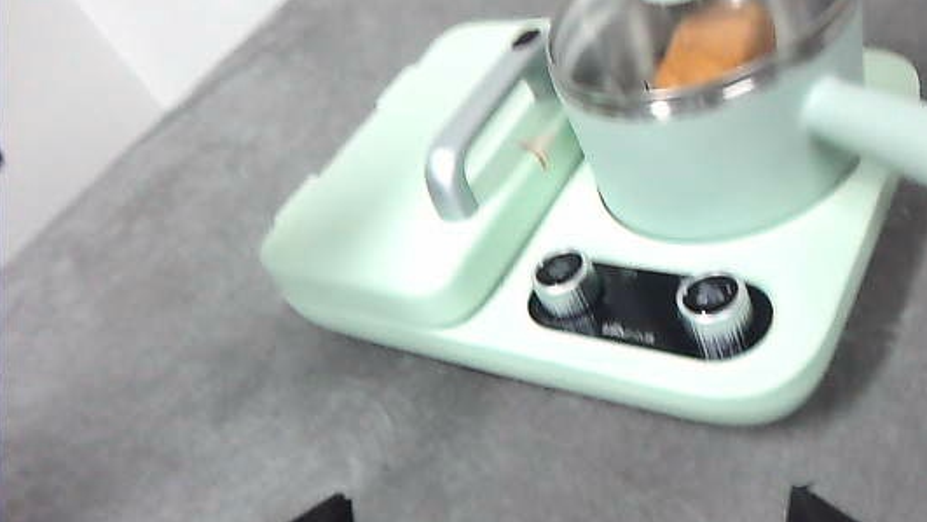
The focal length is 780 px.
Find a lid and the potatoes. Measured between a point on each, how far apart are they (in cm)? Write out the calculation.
Lid: at (721, 0), depth ≈ 38.9 cm
Potatoes: at (718, 44), depth ≈ 37.5 cm
Difference in the image plane ≈ 2.7 cm
Depth difference = 38.9 - 37.5 = 1.4 cm
Total distance = sqrt(difference in the image plane^2 + depth difference^2) = sqrt(2.7^2 + 1.4^2) = 3.0 cm
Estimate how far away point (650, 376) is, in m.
0.38
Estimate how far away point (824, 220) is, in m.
0.40
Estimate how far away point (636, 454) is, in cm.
41.0
